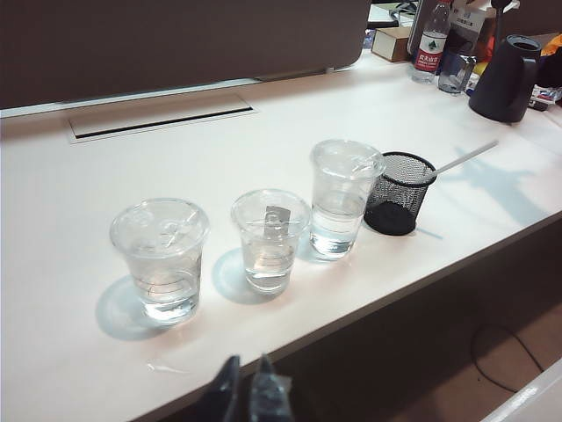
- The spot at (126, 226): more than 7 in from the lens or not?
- yep
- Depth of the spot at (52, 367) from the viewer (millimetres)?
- 410 mm
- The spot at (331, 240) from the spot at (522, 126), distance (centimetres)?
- 73.7 cm
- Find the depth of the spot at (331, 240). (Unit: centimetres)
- 54.5 cm
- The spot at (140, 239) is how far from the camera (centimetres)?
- 39.4 cm
